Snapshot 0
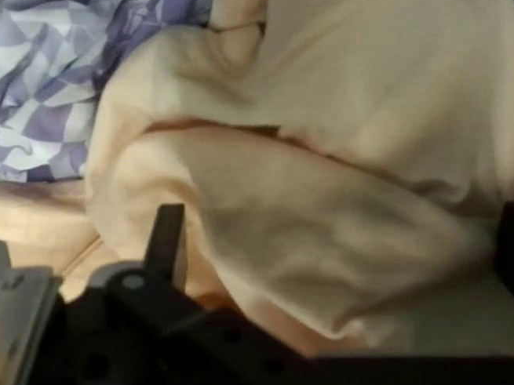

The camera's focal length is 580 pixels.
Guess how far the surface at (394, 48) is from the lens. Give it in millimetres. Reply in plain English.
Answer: 141 millimeters from the camera.
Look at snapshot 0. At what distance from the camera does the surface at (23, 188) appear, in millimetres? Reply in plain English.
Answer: I'd estimate 222 millimeters.
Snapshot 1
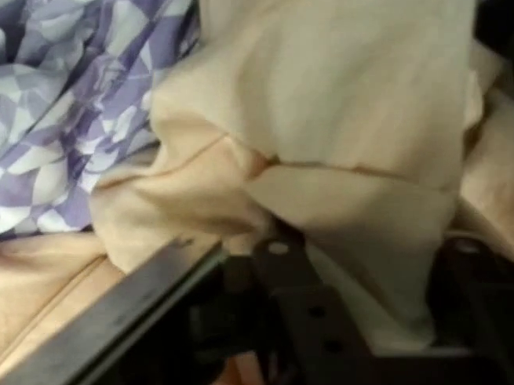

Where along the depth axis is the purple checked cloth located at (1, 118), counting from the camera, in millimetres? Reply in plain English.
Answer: It's roughly 171 millimeters from the lens.
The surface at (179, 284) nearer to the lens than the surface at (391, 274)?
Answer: Yes.
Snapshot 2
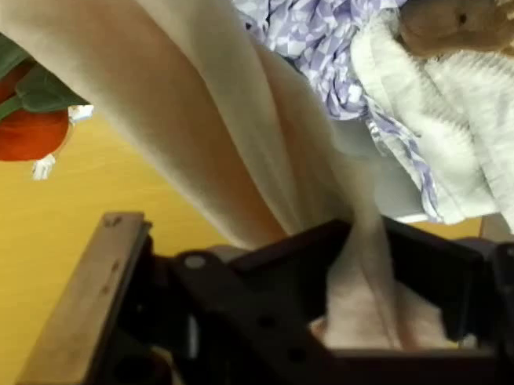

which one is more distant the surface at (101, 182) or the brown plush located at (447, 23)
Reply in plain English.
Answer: The surface at (101, 182) is further.
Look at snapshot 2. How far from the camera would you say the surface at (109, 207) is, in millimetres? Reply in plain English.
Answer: Estimated at 597 millimeters.
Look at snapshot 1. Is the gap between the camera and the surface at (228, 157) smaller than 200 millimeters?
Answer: Yes.
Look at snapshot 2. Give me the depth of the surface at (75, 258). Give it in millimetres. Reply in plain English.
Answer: 642 millimeters from the camera.
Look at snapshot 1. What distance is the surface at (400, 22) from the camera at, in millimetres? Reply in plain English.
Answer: Maybe 134 millimeters.
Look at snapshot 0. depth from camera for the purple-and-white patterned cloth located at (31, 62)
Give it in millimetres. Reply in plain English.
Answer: I'd estimate 190 millimeters.
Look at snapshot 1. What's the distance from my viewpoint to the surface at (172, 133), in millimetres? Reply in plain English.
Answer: 152 millimeters from the camera.
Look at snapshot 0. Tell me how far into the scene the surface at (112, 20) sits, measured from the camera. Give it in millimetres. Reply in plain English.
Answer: That's 190 millimeters.
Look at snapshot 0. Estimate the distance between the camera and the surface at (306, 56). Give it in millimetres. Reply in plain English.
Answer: Maybe 142 millimeters.
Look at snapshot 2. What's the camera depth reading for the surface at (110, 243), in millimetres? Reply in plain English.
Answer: I'd estimate 124 millimeters.
